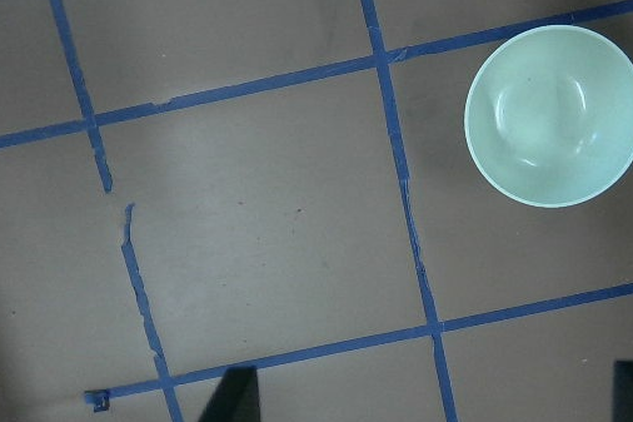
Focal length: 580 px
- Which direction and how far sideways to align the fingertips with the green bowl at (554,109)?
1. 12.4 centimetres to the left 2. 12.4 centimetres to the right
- 2
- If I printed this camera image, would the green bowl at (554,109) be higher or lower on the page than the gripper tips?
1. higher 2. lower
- 1
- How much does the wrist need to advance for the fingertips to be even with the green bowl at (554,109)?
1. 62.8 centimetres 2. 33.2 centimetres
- 2
